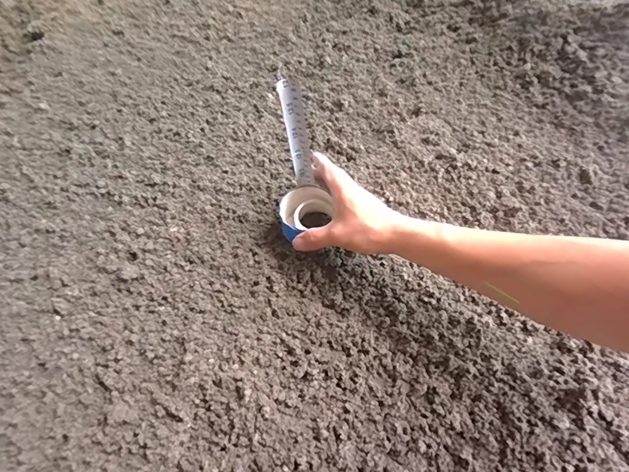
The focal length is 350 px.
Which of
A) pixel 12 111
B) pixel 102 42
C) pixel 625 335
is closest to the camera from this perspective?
pixel 625 335

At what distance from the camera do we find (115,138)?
1.987ft

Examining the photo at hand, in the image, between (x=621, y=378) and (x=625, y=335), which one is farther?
(x=621, y=378)

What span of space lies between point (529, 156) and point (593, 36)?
0.265 meters

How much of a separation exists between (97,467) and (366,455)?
0.897ft

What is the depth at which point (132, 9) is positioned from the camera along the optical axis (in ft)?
2.558

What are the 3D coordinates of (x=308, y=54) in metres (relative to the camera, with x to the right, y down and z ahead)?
(-0.011, -0.362, 0.703)

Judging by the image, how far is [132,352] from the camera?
41.2 cm

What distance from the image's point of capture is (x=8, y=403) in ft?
1.290

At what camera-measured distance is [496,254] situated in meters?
0.319

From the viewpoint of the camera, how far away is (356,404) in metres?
0.380

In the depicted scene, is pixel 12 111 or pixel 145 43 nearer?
pixel 12 111

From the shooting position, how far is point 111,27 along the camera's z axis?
0.763m

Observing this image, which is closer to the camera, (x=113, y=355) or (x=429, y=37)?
(x=113, y=355)

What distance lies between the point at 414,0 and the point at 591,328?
74.3 centimetres

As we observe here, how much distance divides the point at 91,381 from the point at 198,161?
34.0 centimetres

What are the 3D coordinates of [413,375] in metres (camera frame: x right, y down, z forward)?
(0.110, 0.154, 0.390)

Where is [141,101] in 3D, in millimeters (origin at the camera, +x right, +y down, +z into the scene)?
(-322, -250, 654)

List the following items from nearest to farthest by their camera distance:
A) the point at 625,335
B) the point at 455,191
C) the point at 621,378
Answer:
1. the point at 625,335
2. the point at 621,378
3. the point at 455,191

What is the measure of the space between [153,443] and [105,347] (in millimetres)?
130

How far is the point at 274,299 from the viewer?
1.442 feet

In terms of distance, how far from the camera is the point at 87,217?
52.2 cm

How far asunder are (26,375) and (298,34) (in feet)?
2.399
